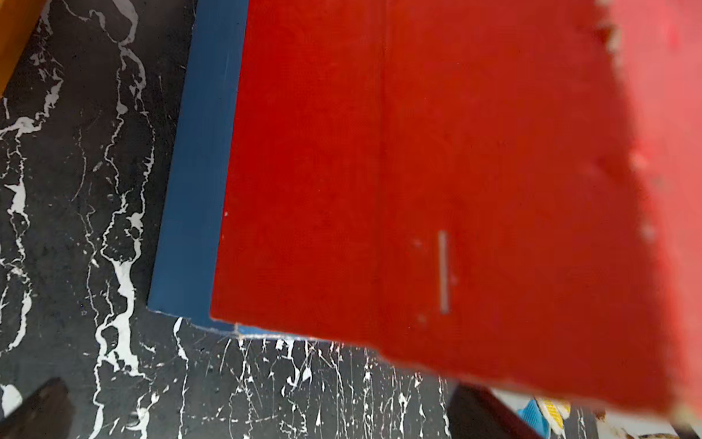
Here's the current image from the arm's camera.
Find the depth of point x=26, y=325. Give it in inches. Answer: 7.0
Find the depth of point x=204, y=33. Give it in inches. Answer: 9.5
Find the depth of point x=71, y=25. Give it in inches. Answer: 7.9
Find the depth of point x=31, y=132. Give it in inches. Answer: 7.2
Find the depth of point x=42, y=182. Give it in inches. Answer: 7.3
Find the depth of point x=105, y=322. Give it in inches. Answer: 8.1
